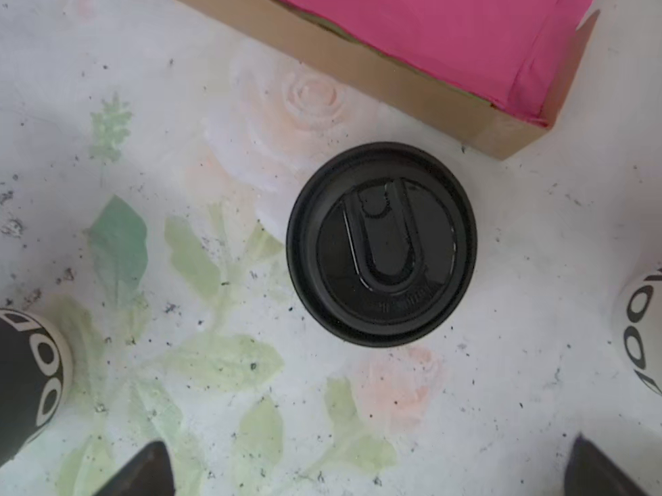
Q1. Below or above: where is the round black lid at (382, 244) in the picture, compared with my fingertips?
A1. above

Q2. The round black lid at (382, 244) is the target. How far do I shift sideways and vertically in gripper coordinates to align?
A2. 0.5 centimetres right, 2.4 centimetres down

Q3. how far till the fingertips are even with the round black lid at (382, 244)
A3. 11.7 centimetres

